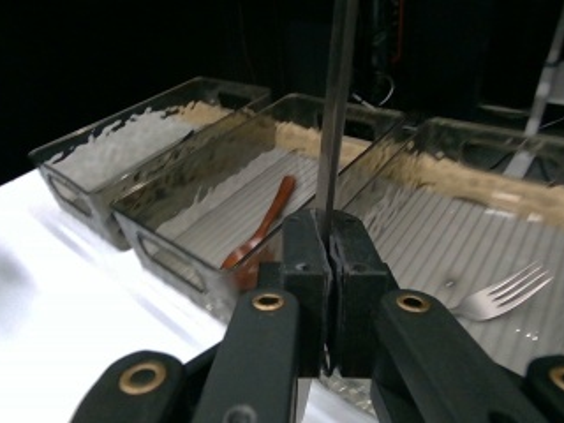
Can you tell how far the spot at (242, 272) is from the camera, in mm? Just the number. 259
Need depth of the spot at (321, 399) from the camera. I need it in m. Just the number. 0.250
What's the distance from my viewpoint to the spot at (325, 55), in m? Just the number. 1.400
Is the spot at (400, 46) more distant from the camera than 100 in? No
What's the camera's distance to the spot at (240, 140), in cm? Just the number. 43.1
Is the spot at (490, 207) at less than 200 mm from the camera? No
